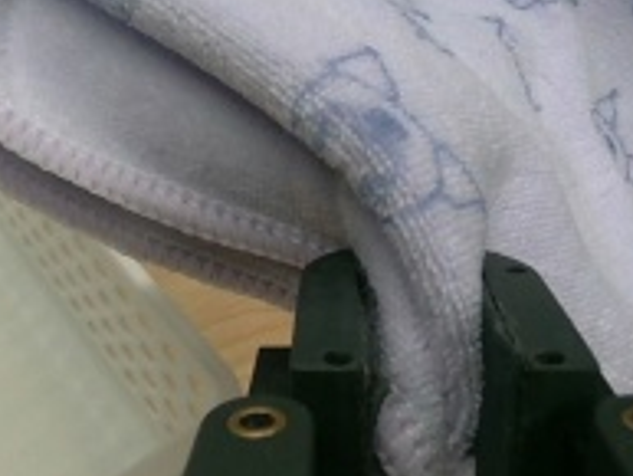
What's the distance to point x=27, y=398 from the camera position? 11.2 in
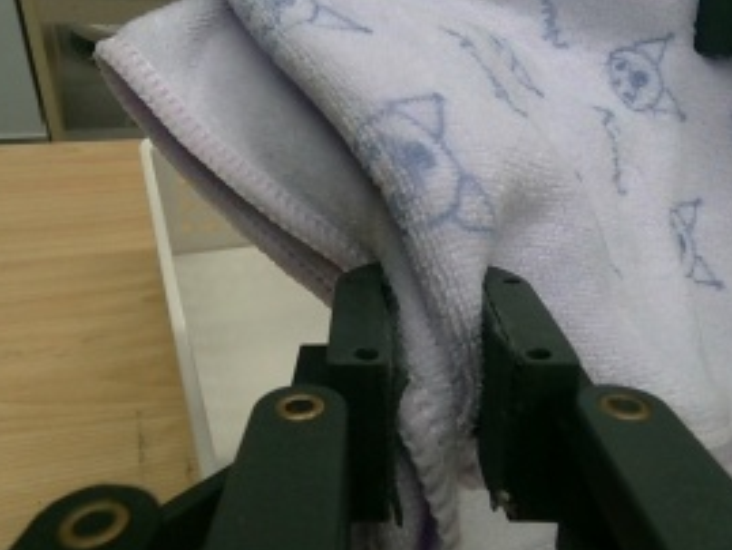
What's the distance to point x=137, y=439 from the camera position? 11.2 in
